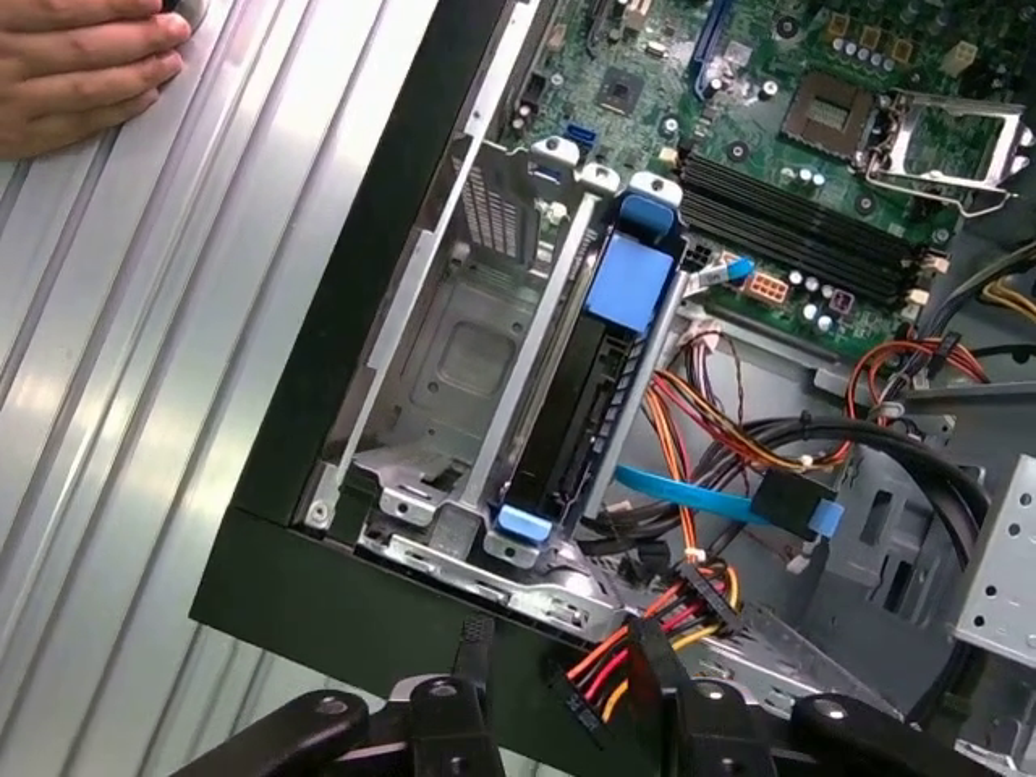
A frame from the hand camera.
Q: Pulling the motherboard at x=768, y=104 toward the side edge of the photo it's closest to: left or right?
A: right
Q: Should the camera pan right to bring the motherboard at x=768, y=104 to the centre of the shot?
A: yes
